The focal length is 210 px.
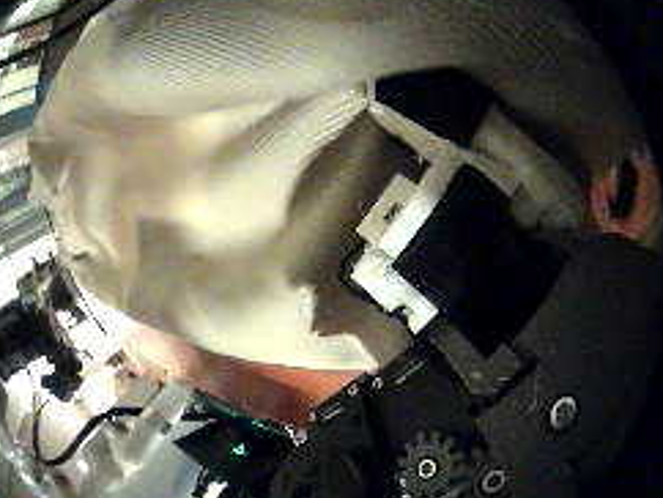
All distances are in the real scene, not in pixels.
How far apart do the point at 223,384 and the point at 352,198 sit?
0.276 meters

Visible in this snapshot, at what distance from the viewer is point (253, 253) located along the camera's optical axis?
110 mm

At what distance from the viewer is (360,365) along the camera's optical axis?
12.4 cm

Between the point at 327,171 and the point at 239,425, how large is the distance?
69.7 cm

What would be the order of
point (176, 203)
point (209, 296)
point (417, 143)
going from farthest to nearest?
point (209, 296) → point (176, 203) → point (417, 143)

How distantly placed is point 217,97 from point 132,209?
0.438ft

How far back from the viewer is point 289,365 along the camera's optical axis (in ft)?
0.482

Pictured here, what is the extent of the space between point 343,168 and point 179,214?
0.112 meters

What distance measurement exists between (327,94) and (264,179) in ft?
0.152

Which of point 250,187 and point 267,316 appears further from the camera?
point 267,316

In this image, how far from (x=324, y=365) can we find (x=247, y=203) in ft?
0.388

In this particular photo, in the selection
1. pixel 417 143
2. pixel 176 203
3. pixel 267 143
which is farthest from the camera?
pixel 176 203

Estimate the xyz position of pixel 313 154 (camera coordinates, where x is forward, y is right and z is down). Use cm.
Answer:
(8.2, -0.6, -3.9)

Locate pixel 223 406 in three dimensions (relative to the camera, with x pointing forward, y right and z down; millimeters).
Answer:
(428, -283, 446)

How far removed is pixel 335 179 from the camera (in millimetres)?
84

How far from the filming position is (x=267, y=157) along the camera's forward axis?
0.086 m

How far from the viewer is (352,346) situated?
0.119 m

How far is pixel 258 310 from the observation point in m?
0.129

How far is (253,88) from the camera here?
7.4 centimetres

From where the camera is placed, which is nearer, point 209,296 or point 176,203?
point 176,203

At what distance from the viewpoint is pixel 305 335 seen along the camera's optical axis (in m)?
0.126

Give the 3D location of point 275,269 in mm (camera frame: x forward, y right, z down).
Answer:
(111, -31, 11)

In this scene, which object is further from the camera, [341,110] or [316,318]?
[316,318]
